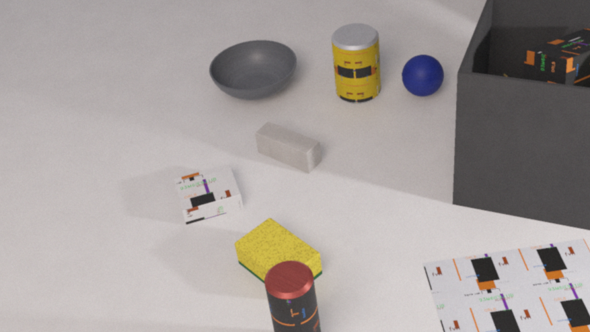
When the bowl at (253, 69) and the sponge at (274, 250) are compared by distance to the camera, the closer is the sponge.
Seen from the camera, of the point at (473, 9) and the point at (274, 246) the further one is the point at (473, 9).
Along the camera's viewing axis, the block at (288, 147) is 1149 millimeters out.
